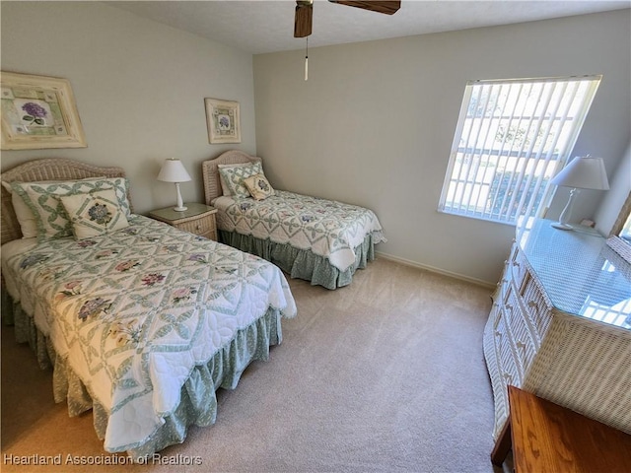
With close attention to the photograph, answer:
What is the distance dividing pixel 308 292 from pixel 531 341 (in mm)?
1714

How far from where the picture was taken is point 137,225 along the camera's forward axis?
2250 mm

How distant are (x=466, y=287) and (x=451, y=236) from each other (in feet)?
1.75

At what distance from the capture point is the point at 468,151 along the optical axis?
99.4 inches

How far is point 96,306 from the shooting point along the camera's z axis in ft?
4.14

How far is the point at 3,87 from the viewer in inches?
69.4

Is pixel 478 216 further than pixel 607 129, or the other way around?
pixel 478 216

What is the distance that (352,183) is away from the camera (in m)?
3.21

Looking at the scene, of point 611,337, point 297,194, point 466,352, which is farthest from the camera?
point 297,194

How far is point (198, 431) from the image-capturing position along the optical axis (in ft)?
4.48

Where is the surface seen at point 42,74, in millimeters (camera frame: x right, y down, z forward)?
(-1961, -1167, 1913)

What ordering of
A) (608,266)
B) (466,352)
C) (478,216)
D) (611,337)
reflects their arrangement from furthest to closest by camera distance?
(478,216) → (466,352) → (608,266) → (611,337)

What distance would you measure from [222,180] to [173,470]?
8.75 feet

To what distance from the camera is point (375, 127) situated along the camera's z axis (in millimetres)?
2885

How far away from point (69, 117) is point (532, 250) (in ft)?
11.0

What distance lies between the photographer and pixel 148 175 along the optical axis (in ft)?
8.85

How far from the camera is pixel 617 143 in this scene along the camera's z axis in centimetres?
194

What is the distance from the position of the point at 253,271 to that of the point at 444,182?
212 cm

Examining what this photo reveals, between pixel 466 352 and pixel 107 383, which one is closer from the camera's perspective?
pixel 107 383

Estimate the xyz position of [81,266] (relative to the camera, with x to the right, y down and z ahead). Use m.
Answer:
(-1.40, 0.18, 1.59)

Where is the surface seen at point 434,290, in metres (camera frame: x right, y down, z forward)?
(1.18, 0.54, 2.65)

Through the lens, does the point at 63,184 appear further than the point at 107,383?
Yes

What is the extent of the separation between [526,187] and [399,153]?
117 cm
